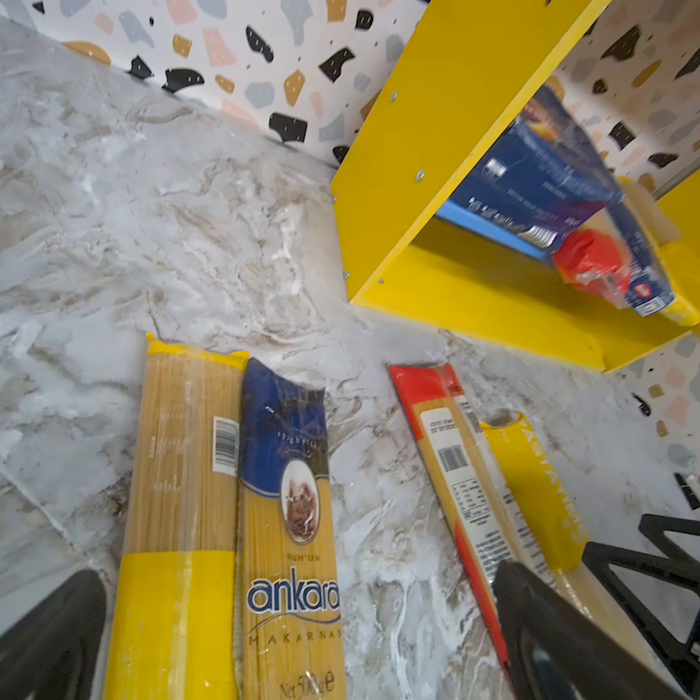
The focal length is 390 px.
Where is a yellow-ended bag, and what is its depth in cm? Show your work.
Pixel: (179, 496)
Edge pixels: (127, 516), (237, 519)
Size in the image = √((237 − 127)² + (519 − 516)²) = 110 px
Physical size ≈ 6.9 cm
Depth = focal length × physical size / size in the image = 390 × 6.9 / 110 = 24.5 cm
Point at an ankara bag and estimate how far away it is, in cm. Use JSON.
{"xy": [289, 545], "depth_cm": 26.6}
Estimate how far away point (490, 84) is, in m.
0.302
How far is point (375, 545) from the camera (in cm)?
33.0
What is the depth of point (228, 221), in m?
0.428
